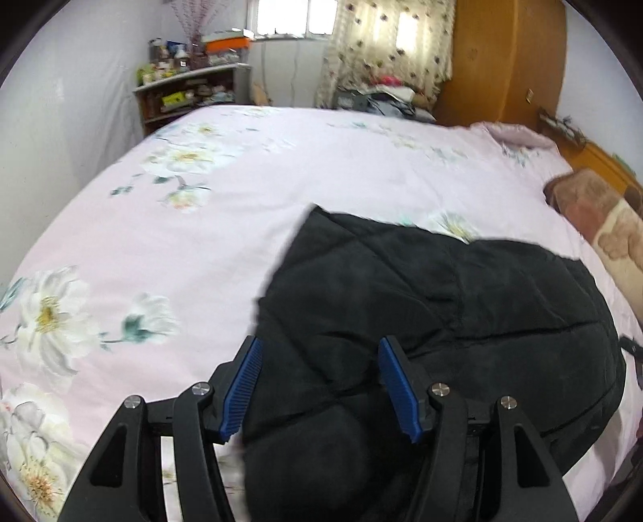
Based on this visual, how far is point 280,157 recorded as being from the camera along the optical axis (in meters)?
0.450

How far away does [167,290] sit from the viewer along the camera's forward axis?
21.8 cm

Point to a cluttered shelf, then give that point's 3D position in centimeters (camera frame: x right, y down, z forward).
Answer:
(189,88), at (-82.4, -121.2, 109.2)

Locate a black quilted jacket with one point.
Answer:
(422, 305)

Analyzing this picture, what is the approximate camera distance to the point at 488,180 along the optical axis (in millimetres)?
545

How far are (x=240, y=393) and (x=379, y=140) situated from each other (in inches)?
28.23

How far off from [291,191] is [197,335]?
0.843 feet

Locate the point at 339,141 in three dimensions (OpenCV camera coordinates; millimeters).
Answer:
(57, -341, 560)

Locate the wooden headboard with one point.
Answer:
(502, 56)

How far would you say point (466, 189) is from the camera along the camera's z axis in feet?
1.542

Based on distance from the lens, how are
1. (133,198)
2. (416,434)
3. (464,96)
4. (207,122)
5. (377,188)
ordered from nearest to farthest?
(416,434), (133,198), (377,188), (207,122), (464,96)

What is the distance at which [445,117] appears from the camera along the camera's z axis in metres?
1.354

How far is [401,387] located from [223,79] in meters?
1.697

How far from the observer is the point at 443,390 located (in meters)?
0.069

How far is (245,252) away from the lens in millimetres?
269

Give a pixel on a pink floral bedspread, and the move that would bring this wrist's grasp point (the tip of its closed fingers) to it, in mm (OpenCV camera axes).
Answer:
(241, 200), offset (-108, -143, 203)

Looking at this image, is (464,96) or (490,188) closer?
(490,188)

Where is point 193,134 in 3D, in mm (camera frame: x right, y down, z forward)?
(-318, -364, 503)

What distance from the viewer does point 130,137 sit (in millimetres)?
983

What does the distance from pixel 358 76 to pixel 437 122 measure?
0.680 meters

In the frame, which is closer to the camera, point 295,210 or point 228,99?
point 295,210
